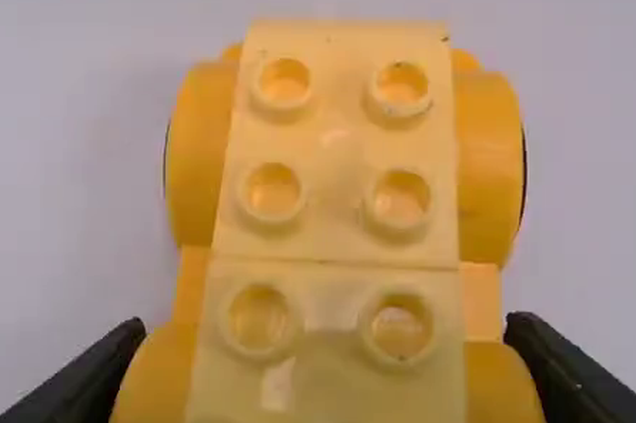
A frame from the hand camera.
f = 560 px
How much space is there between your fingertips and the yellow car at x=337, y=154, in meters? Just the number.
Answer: 0.038
